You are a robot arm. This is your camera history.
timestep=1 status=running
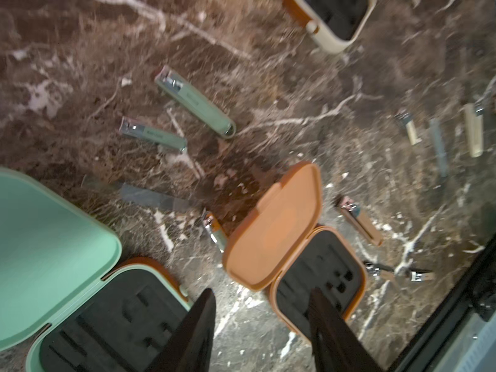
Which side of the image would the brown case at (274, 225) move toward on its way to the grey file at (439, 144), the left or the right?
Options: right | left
right
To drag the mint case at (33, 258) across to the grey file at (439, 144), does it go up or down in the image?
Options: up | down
up
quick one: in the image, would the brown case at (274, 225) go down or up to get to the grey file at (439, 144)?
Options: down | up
up
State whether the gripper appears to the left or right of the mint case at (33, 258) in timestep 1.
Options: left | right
right
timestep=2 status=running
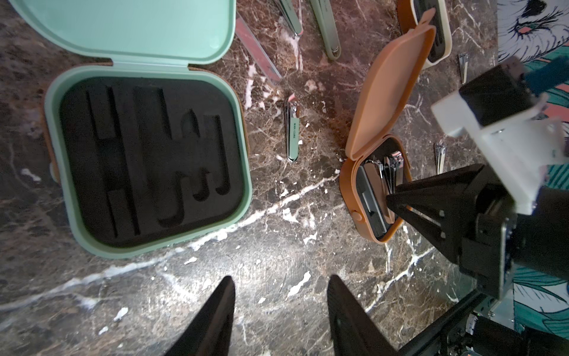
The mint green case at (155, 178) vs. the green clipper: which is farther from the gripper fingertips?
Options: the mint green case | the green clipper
the green clipper
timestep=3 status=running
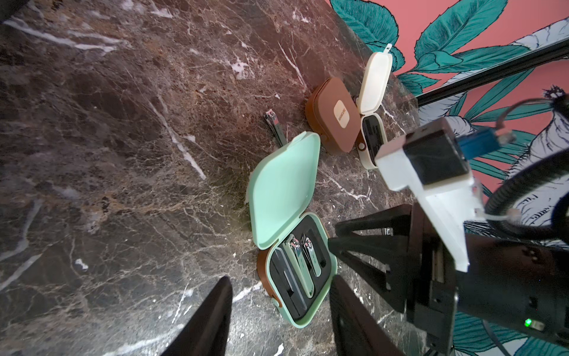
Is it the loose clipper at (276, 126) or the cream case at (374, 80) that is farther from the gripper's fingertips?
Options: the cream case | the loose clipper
the cream case
